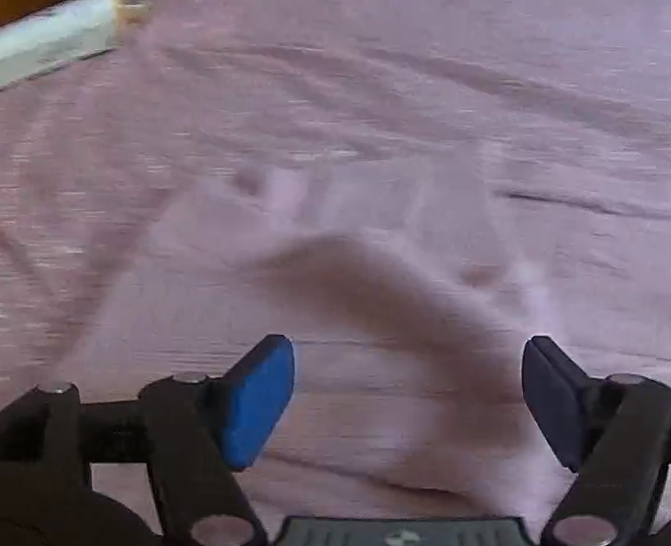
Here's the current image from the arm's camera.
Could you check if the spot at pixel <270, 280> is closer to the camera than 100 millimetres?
nope
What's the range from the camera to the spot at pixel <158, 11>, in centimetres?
The camera is 72.1 centimetres from the spot at pixel <158, 11>.
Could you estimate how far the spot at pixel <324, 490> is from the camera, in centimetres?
20.6 centimetres from the camera.
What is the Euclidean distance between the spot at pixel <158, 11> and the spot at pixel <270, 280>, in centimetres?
~58.9 centimetres
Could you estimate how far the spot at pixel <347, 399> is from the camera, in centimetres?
About 23.1 centimetres.
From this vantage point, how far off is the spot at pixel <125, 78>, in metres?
0.548 metres or so.
